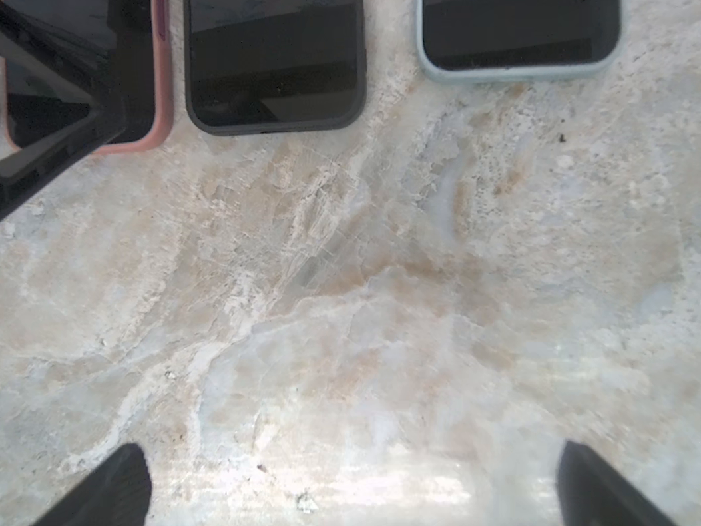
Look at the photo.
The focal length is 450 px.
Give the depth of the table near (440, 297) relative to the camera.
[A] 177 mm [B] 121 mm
A
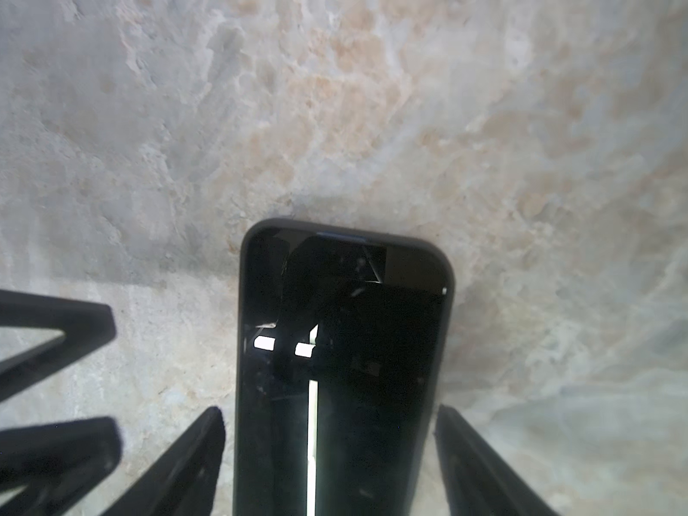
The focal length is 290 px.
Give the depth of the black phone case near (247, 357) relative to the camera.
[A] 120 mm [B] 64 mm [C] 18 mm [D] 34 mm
A
